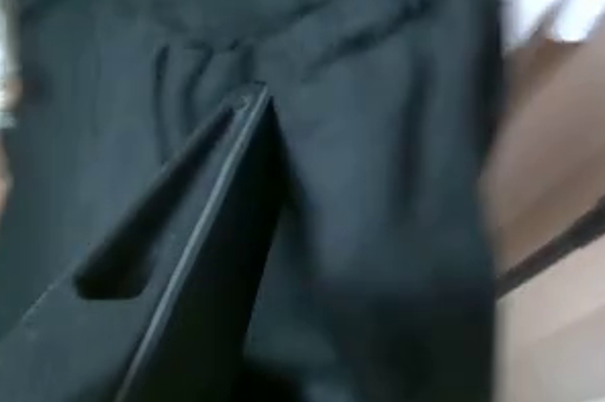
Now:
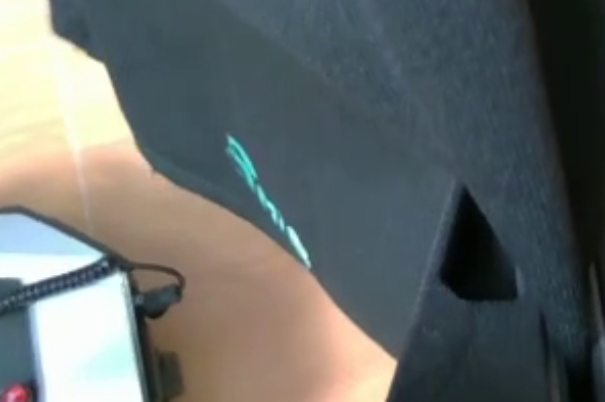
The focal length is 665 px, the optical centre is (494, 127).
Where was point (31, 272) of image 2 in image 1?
out of view
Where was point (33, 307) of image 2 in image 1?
out of view
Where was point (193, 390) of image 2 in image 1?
out of view
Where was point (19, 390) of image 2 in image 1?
out of view
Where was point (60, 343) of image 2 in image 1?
out of view
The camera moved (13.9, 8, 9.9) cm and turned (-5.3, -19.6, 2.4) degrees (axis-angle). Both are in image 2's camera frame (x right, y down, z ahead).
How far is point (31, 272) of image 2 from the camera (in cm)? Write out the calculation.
In image 1: out of view, so can't triangulate
Depth ≈ 76.1 cm
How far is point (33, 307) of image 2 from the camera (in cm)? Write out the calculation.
In image 1: out of view, so can't triangulate
Depth ≈ 74.8 cm
